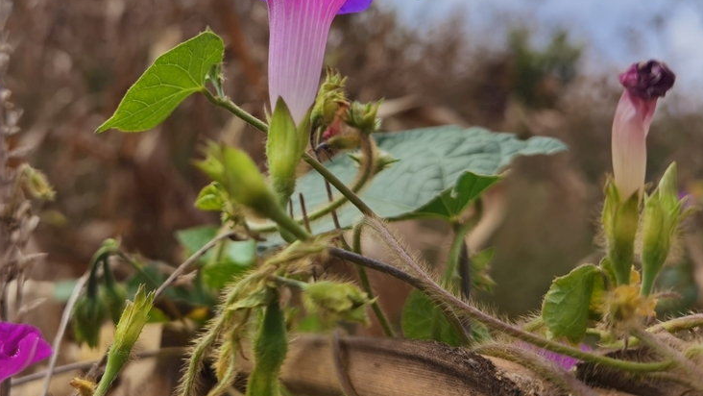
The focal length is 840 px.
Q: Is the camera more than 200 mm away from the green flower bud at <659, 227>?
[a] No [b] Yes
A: [a]
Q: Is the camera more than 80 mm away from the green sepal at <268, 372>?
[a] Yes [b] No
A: [a]
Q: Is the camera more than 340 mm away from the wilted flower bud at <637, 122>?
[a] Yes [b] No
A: [b]
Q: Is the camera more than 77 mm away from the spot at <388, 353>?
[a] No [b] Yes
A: [b]
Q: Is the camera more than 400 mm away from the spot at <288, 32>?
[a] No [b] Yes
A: [a]
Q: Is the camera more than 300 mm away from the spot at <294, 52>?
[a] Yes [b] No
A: [b]
